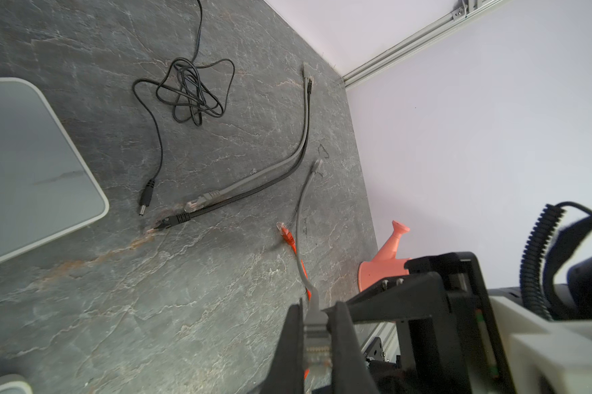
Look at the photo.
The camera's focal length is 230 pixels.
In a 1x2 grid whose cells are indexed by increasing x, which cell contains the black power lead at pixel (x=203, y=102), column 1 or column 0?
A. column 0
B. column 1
A
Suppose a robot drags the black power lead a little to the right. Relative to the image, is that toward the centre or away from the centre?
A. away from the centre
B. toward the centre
B
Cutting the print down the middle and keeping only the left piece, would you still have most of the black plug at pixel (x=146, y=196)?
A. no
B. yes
B
